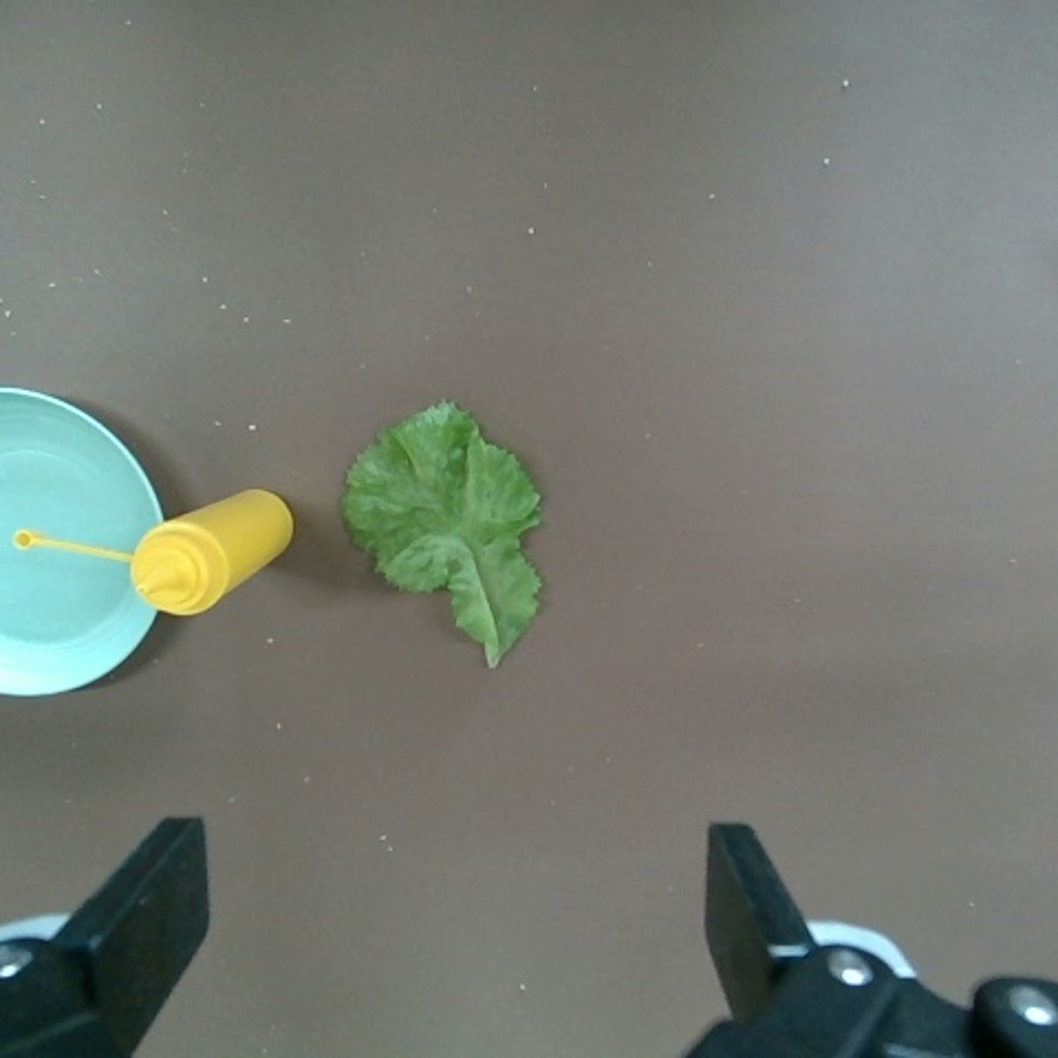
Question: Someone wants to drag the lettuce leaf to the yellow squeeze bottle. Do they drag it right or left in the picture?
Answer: Left

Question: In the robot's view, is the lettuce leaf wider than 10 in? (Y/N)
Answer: N

